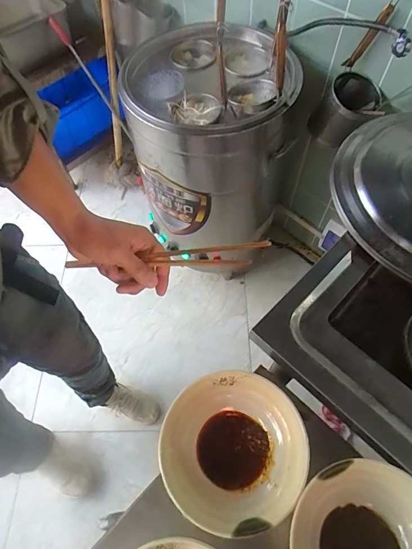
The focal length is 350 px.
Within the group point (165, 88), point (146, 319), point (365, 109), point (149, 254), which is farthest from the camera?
point (146, 319)

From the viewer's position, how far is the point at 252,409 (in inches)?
21.59

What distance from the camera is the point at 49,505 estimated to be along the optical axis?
3.488ft

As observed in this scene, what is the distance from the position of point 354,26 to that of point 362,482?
0.776 m

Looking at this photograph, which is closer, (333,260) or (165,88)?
(333,260)

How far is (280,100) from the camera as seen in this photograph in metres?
0.815

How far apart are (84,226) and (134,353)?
0.999 metres

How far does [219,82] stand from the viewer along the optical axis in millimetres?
896

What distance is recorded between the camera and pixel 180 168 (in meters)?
0.941

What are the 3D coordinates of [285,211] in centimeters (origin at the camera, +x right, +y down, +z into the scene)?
(32.2, -25.3, 141.3)

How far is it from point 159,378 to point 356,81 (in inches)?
42.16

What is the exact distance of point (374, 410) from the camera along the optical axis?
0.509 metres

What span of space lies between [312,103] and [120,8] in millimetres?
791

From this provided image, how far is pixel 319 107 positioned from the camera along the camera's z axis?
3.293ft

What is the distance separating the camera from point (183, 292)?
145.0cm

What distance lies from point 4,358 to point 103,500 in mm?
745

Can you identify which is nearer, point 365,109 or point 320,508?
point 320,508

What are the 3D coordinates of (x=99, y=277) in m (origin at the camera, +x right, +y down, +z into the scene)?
(-0.465, 0.014, 1.533)

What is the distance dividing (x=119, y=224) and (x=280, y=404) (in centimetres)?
35.5

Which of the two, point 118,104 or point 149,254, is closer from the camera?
point 149,254

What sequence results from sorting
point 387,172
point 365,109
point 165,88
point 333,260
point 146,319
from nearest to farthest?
point 333,260 → point 387,172 → point 365,109 → point 165,88 → point 146,319

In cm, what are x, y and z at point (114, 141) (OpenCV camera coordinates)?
(-43.0, -62.6, 164.6)

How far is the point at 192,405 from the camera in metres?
0.544
